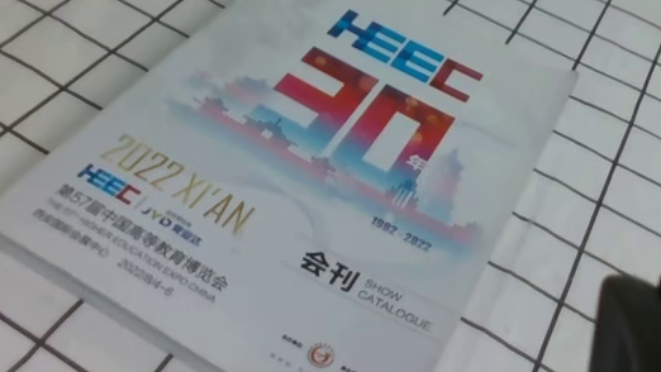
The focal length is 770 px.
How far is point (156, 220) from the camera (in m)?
0.366
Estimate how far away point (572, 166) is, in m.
0.461
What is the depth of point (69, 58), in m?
0.437
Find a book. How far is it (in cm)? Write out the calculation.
Location: (286, 172)
Opposite edges: (120, 94), (482, 271)
Size in the image = √((482 − 120)² + (271 − 94)²) = 403 px
Real size ≈ 21.1 cm
Depth = focal length × real size / size in the image = 770 × 21.1 / 403 = 40.3 cm
